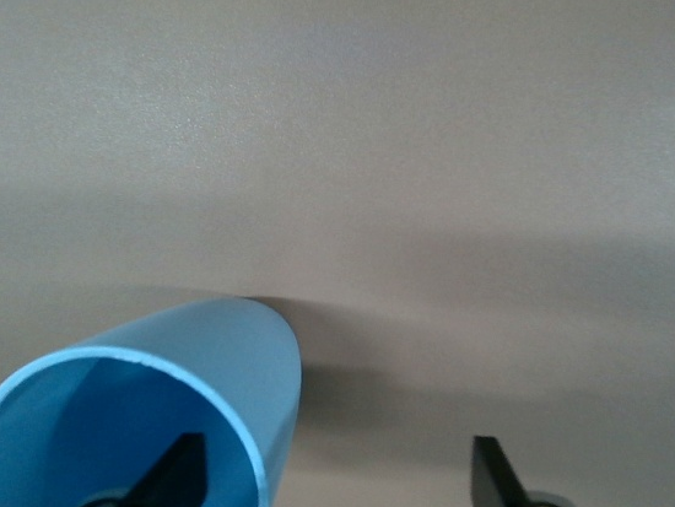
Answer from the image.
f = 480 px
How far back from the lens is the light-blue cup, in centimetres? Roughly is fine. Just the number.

15

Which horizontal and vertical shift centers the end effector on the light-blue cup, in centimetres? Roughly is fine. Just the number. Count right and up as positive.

-9, 1

